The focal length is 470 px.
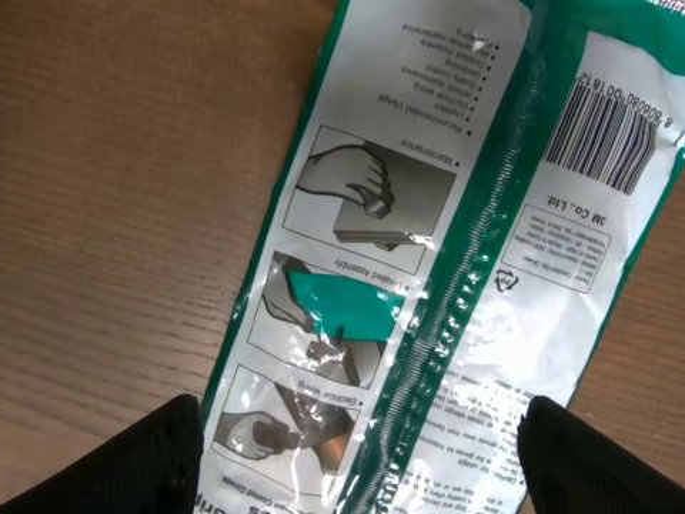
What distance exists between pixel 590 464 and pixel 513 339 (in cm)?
10.3

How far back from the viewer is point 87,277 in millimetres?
185

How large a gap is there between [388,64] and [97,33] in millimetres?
108

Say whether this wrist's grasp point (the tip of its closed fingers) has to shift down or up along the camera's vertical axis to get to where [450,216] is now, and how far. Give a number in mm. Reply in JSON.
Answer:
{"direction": "up", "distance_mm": 48}

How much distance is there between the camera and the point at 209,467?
185mm

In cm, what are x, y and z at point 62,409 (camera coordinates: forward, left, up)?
(19.3, 11.6, -6.3)

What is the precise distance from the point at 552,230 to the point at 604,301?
0.113 ft

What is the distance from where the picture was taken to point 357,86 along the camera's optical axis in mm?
157

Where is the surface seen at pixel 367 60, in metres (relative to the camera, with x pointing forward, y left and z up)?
(0.156, -0.009, 0.066)

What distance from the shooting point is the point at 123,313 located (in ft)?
0.613

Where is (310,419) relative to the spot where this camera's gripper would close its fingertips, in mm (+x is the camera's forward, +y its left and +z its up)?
(82, 14, -28)

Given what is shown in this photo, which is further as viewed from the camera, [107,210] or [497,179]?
[107,210]

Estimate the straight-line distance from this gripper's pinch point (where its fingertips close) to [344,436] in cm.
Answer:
9.0

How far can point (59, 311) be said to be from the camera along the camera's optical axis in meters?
0.188

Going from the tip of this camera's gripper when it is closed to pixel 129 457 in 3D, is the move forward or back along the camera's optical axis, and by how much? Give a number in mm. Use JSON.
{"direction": "back", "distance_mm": 24}

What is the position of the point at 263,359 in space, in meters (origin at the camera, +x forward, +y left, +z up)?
(0.176, 0.030, -0.039)

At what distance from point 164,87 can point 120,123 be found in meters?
0.022

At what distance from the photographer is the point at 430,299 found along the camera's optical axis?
0.168 metres

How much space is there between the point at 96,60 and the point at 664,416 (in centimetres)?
26.4

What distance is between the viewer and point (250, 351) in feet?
0.581

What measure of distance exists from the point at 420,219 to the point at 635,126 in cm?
7.9

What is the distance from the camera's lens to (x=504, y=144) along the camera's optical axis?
6.09 inches

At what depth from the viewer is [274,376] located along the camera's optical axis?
0.176 meters
